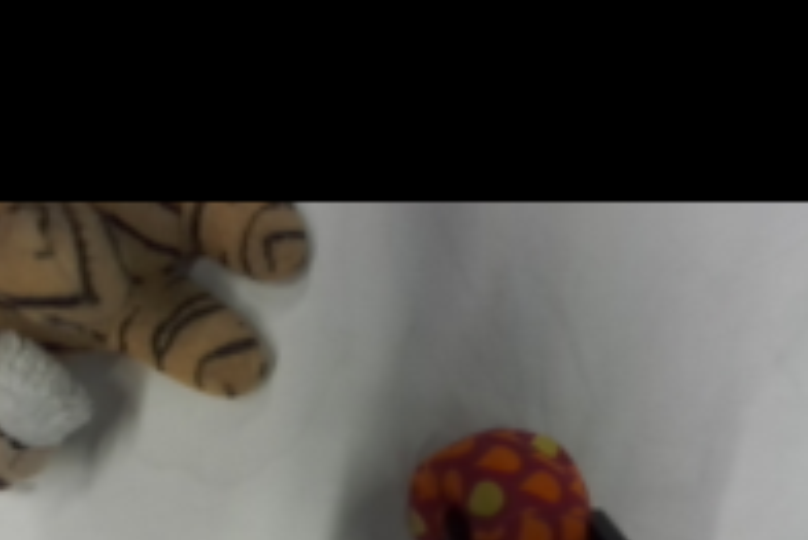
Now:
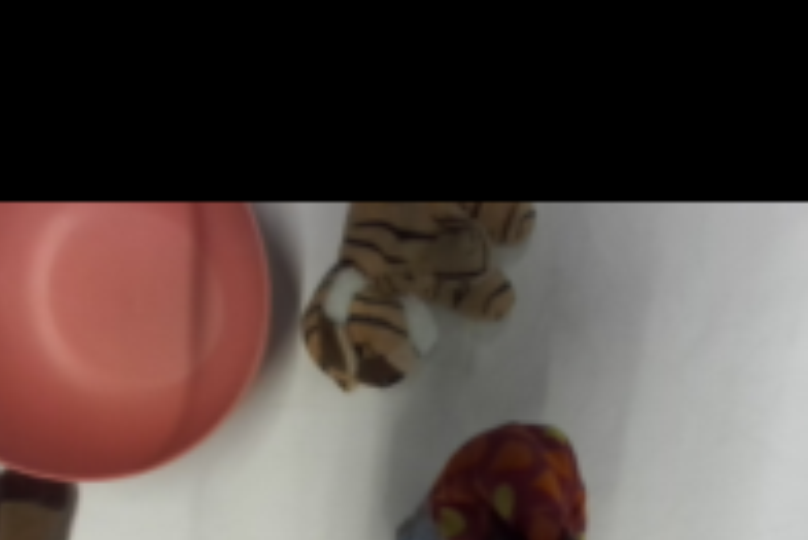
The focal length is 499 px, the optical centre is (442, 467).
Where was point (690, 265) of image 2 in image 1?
[561, 347]
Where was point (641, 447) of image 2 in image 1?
out of view
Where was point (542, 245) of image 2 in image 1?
[327, 288]
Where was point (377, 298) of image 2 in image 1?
out of view
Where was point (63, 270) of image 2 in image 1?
out of view
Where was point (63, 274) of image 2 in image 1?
out of view
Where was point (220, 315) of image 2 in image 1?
out of view
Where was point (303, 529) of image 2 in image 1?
out of view
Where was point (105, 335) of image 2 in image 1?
out of view
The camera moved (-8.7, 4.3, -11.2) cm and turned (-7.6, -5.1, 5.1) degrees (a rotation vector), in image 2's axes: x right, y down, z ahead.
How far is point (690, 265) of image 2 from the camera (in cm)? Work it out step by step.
Same point in image 1: (561, 347)
Lens distortion: small
With the camera's turn undone = (561, 347) rotated by (7.6, 5.1, -5.1) degrees = (600, 257)
Disparity in x = 600 − 690 = -90 px
Pixels from centre = 600 − 442 = 158 px
Depth = (focal length × move right − pixels from centre × move ahead) / disparity = (499 × (-8.7) − 158 × (-11.2)) / (-90) = (-4341.3 − (-1769.6)) / (-90) = -2571.7 / (-90) = 28.6 cm
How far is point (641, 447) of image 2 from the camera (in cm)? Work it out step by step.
Same point in image 1: out of view, so can't triangulate
Estimated depth ≈ 30.2 cm
